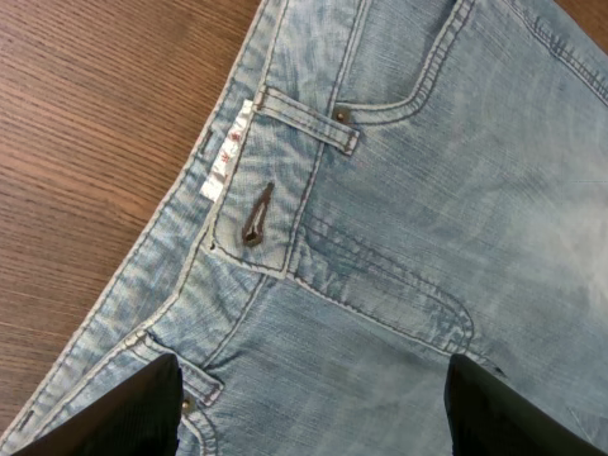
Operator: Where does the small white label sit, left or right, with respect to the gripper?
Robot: Left
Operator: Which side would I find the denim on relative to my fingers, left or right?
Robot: Right
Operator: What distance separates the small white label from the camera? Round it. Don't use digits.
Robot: Eight inches
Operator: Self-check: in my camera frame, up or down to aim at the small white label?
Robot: Up
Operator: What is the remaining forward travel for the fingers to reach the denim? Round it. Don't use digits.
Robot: Six inches
